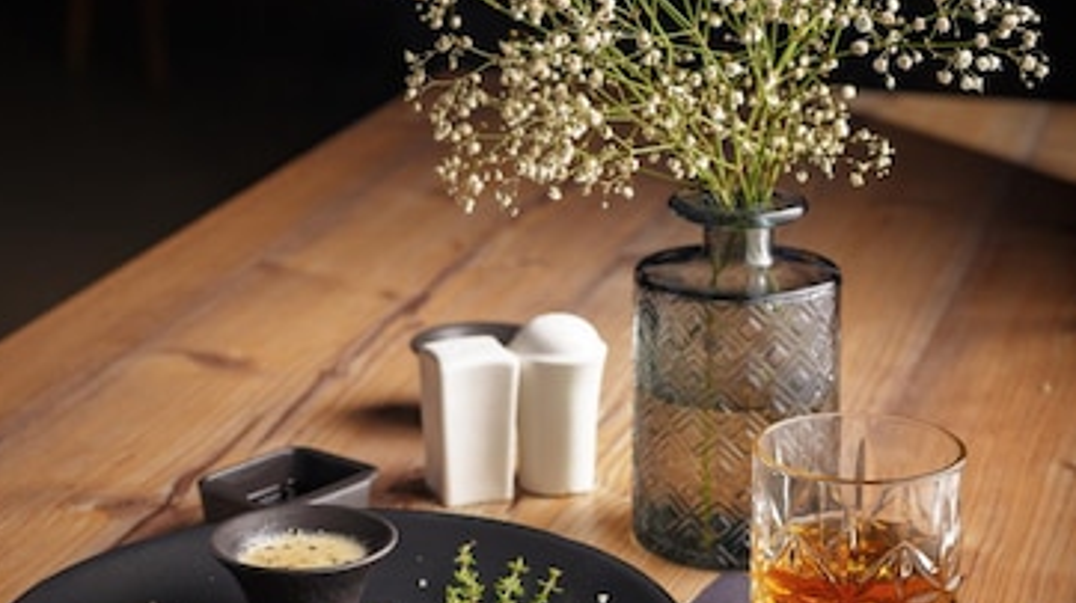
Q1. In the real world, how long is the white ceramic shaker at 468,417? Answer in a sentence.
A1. Based on the photo, the length of the white ceramic shaker at 468,417 is estimated at 0.07 m.

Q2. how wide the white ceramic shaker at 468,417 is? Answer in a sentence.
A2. Width-wise, the white ceramic shaker at 468,417 comes in at 0.04 m.

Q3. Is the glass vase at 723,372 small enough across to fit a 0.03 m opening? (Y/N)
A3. N.

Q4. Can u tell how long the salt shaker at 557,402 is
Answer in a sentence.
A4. Lengthwise, the salt shaker at 557,402 comes in at around 0.08 m.

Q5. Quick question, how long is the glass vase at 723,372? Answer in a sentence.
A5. The estimated length of the glass vase at 723,372 is 0.16 m.

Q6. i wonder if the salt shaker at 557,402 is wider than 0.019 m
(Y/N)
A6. Y.

